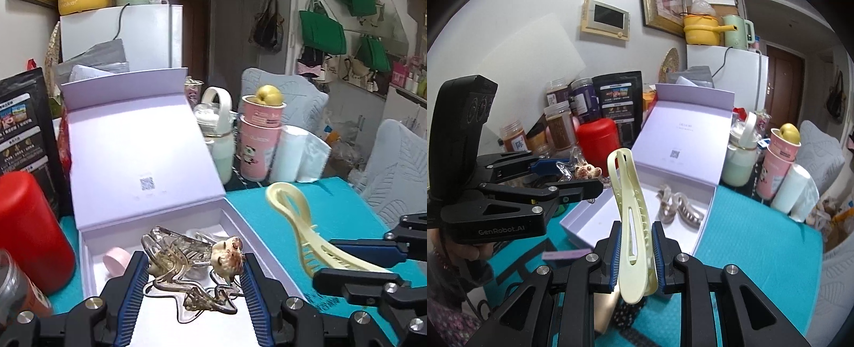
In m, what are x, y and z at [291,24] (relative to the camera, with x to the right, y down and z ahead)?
(0.660, -1.239, 1.617)

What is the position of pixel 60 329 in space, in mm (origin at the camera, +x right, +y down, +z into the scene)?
(-51, 53, 56)

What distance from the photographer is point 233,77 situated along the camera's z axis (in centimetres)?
298.2

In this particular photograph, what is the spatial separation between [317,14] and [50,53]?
1929 mm

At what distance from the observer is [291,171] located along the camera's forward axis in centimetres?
50.9

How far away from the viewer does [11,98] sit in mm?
237

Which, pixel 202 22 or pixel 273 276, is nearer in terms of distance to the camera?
pixel 273 276

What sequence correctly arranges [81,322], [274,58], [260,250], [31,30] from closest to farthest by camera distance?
[81,322], [260,250], [31,30], [274,58]

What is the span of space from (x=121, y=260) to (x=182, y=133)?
231 millimetres

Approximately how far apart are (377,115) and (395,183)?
1.842m

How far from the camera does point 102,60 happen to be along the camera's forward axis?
0.496 metres

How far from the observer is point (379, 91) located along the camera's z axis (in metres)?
1.988

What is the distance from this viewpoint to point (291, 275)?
31.4 centimetres

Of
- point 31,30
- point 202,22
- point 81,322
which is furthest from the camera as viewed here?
point 202,22

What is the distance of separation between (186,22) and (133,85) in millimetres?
3631

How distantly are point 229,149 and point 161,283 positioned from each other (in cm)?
37.6

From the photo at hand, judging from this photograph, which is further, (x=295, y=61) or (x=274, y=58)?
(x=274, y=58)

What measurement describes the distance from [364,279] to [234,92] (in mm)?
3166

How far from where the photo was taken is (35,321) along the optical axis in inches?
2.03

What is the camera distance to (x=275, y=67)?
207.8 cm

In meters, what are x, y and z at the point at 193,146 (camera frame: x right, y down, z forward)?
(-0.033, -0.044, 0.392)

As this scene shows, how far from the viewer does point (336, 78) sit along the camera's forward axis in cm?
198.3

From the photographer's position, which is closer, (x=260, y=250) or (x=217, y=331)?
(x=217, y=331)
